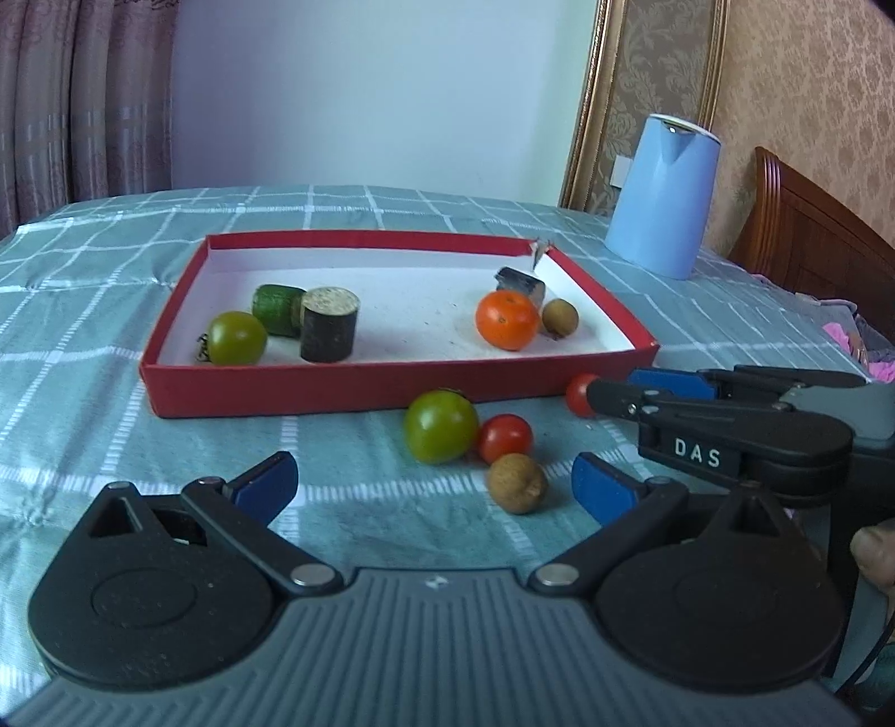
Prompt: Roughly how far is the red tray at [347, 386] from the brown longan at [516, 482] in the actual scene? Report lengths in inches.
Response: 3.6 inches

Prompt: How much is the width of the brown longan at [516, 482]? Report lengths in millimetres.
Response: 25 millimetres

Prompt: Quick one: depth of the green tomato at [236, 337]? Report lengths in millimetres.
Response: 205 millimetres

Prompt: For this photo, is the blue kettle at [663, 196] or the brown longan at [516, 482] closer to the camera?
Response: the brown longan

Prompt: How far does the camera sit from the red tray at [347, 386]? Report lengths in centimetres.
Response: 19.8 centimetres

